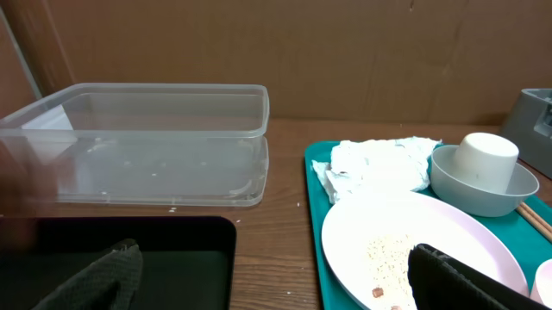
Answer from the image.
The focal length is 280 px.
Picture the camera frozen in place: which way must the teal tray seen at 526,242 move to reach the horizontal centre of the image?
left
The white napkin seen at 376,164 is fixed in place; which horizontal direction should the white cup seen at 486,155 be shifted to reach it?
left
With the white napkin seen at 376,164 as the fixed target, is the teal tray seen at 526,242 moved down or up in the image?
up
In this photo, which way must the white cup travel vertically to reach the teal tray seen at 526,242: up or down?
down
